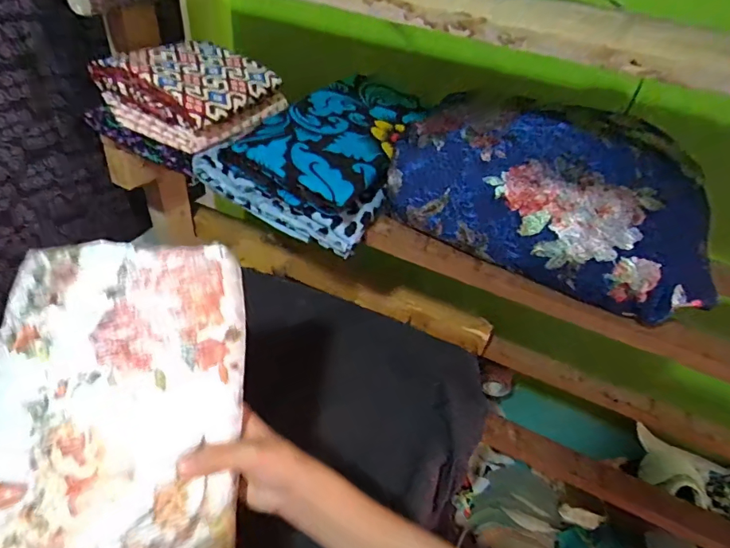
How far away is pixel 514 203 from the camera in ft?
1.43

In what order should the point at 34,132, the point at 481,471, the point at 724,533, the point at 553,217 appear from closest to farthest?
the point at 553,217 < the point at 724,533 < the point at 34,132 < the point at 481,471

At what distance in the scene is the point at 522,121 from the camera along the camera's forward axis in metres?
0.47

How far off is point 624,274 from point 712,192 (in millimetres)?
254

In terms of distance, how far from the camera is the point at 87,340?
0.31m

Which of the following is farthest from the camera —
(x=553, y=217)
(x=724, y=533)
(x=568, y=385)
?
(x=568, y=385)

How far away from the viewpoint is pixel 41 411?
305 millimetres

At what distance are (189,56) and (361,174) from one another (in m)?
0.29

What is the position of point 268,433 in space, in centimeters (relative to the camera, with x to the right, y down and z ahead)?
(-7.8, 12.9, 36.5)

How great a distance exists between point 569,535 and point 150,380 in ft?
2.23

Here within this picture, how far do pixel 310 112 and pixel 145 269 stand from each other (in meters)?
0.30

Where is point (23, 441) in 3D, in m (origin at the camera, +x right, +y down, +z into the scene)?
(-0.236, 0.116, 0.303)

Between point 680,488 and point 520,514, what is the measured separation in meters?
0.26

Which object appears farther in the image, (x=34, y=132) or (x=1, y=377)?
(x=34, y=132)

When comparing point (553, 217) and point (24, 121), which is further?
point (24, 121)

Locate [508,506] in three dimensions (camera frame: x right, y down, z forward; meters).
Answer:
(0.224, 0.366, 0.727)

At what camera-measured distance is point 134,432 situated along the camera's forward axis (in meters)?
0.31

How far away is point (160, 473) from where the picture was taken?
0.31 m

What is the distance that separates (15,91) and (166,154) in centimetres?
21.3

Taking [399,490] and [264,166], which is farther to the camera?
[399,490]

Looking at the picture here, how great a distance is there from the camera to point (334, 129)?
0.53 metres

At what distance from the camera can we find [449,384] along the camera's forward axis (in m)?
0.59

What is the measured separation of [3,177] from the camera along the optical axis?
0.57m
